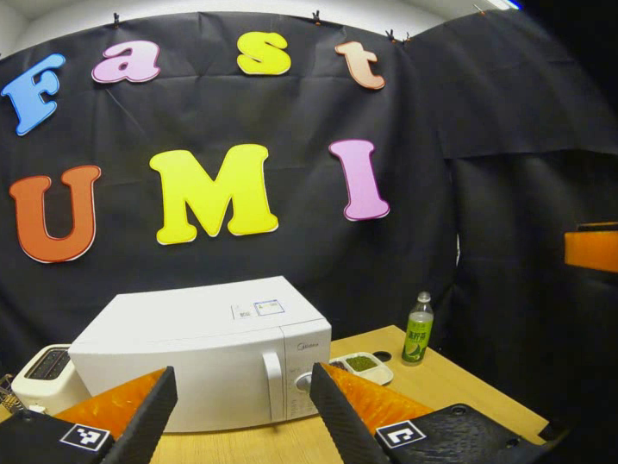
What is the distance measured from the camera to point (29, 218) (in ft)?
1.540

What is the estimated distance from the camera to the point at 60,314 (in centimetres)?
50.6

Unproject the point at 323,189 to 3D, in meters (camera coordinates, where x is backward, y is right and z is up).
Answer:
(-0.842, 0.048, 0.149)

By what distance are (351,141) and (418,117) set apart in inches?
14.45

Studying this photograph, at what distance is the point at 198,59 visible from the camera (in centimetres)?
69.4

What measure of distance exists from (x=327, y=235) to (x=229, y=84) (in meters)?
0.628

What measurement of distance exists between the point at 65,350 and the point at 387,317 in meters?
0.982

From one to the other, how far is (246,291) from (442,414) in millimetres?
489

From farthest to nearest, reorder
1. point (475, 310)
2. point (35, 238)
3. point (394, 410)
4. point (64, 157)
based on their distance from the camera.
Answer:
point (475, 310), point (64, 157), point (35, 238), point (394, 410)

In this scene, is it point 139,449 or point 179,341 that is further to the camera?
point 179,341

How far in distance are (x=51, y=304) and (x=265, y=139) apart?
858 millimetres

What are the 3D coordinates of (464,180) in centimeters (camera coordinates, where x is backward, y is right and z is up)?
(-91.1, 59.6, 22.5)

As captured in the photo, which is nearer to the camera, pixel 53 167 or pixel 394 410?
pixel 394 410

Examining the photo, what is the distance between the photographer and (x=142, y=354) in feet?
0.914

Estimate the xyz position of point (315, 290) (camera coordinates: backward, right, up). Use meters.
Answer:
(-0.829, 0.025, -0.200)

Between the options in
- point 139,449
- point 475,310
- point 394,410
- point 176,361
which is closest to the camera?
point 139,449

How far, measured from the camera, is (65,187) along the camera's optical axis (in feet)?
1.747

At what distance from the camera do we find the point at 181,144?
2.279 feet

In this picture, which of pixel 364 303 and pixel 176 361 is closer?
pixel 176 361

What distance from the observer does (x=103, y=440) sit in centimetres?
4.2

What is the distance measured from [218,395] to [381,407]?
0.343 meters

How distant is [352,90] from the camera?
2.905 ft

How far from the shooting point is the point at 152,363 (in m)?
0.283
